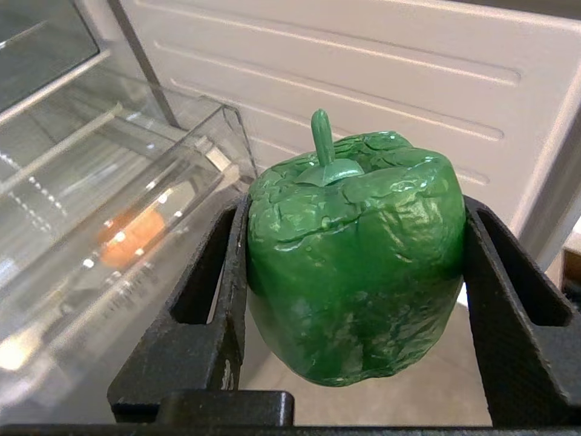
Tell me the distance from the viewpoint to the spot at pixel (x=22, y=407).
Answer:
Roughly 0.383 metres
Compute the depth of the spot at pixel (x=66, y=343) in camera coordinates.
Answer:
Roughly 0.403 metres
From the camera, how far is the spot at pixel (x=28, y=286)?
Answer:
Roughly 0.364 metres
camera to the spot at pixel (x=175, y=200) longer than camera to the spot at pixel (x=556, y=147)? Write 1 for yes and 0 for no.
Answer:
1
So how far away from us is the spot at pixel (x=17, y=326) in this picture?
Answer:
Roughly 0.364 metres
